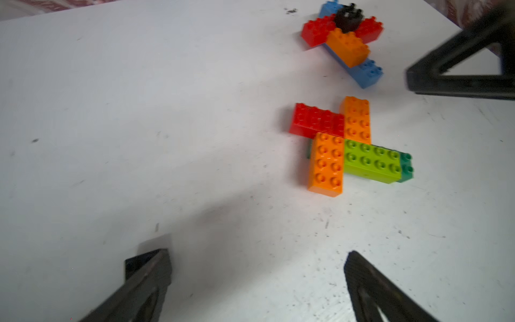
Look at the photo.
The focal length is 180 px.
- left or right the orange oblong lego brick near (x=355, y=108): right
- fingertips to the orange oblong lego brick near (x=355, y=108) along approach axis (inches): 6.7
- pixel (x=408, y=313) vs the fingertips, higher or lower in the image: lower
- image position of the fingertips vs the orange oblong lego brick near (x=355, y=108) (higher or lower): lower
